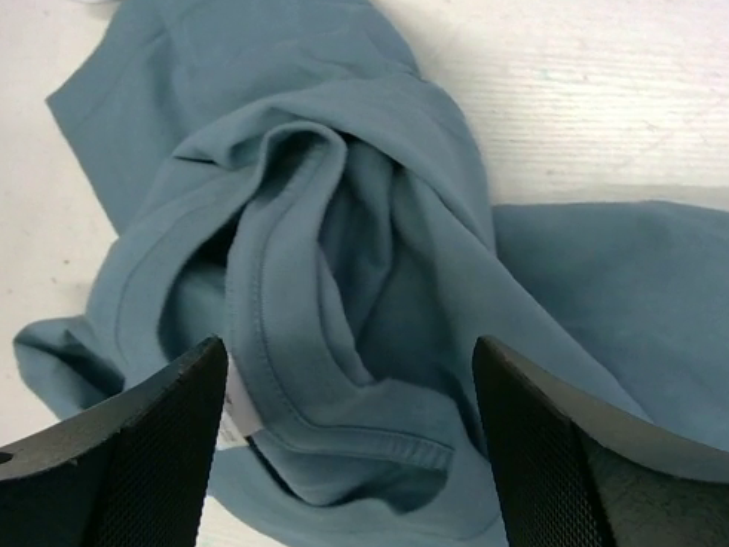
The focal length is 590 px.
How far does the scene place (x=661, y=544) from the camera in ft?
0.200

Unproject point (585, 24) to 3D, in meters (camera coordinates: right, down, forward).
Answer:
(0.094, -0.105, 0.246)

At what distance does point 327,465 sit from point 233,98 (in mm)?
179

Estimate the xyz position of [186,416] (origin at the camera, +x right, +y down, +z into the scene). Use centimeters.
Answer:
(-3.5, 2.8, 11.5)

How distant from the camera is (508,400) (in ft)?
0.395

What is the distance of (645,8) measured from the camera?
23.9 cm

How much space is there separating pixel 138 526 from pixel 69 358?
8.88 inches

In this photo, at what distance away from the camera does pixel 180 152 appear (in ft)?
0.834

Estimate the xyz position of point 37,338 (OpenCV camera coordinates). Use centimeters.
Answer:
(-16.4, 3.2, 28.8)

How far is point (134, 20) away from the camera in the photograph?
303 millimetres

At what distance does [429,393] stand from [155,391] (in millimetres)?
107

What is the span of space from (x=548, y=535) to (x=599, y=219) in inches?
6.97

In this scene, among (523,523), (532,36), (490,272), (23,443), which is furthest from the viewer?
(532,36)

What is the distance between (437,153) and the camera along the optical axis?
0.686 ft

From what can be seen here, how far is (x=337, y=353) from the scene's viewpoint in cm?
18.6

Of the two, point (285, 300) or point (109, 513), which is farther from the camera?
point (285, 300)

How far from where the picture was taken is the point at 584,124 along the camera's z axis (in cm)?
25.2

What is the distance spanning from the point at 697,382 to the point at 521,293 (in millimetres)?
96

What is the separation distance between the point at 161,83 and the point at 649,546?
30.5cm

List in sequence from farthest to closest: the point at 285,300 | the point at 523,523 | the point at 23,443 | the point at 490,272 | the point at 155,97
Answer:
1. the point at 155,97
2. the point at 490,272
3. the point at 285,300
4. the point at 523,523
5. the point at 23,443

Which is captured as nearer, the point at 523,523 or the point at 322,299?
the point at 523,523

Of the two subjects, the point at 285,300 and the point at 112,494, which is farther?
the point at 285,300

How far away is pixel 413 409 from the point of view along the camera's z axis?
190mm
